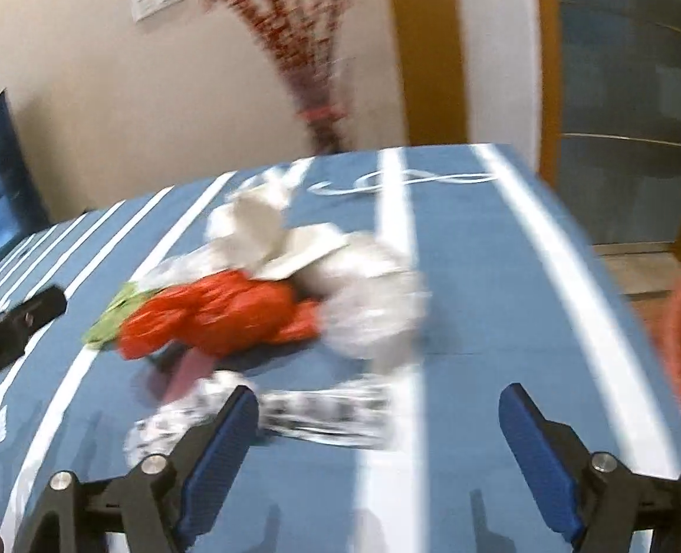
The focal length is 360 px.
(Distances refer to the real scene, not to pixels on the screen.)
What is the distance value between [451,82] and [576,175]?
0.741m

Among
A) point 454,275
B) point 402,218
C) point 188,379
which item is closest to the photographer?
point 188,379

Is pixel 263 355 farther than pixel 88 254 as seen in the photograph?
No

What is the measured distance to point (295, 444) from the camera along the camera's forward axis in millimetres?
170

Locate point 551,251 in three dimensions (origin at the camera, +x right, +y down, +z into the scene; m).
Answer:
(0.167, -0.022, 0.253)

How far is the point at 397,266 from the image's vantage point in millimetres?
217

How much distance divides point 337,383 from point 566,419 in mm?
126

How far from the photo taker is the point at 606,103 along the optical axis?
3.072 ft

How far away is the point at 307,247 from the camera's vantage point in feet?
0.825

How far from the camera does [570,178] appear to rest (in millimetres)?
1149

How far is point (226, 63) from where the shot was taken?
0.800m

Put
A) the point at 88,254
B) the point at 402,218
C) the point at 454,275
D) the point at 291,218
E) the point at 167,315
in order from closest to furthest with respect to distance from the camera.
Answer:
the point at 167,315
the point at 454,275
the point at 402,218
the point at 291,218
the point at 88,254

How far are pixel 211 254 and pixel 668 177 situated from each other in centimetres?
170.4

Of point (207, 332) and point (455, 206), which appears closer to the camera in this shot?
point (207, 332)

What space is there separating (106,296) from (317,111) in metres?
0.439

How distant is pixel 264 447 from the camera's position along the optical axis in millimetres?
170

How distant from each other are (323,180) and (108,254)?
1.008 feet

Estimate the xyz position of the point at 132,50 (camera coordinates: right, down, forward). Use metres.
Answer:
(-0.617, -0.654, 0.767)

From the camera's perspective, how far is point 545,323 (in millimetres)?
198

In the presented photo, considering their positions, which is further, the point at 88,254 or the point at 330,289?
the point at 88,254

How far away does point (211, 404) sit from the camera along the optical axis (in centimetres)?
17.8

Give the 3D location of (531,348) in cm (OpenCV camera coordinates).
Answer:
(11.1, 4.1, 18.7)

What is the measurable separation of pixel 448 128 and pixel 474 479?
87.0 centimetres
